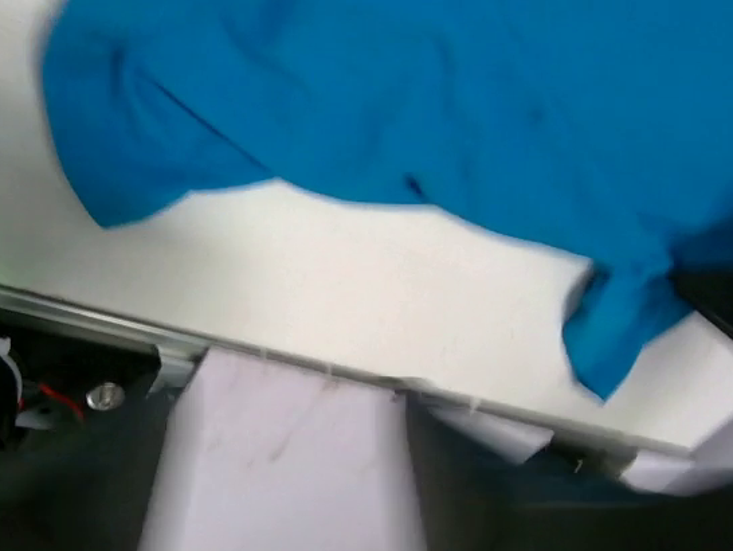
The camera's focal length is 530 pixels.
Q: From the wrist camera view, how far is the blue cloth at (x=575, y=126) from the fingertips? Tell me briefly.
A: That's about 25.3 cm.
